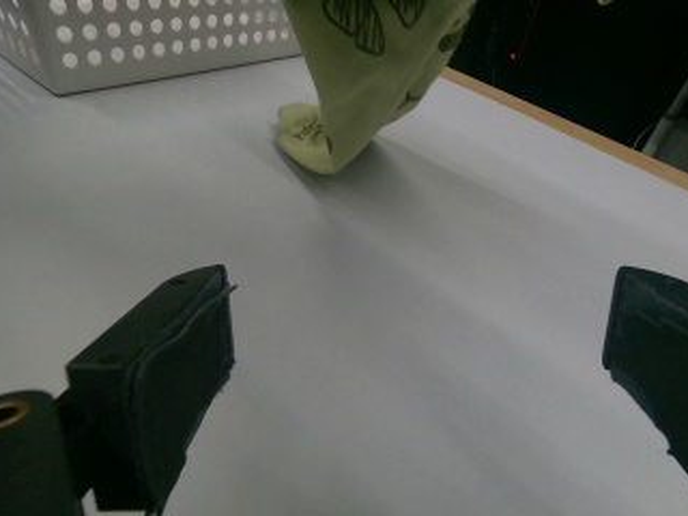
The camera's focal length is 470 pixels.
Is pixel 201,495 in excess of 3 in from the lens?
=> yes
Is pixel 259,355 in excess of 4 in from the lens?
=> yes
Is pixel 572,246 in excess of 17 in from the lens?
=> no
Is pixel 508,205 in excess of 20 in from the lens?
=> no
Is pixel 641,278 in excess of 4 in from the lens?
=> no
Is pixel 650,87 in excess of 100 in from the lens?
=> no
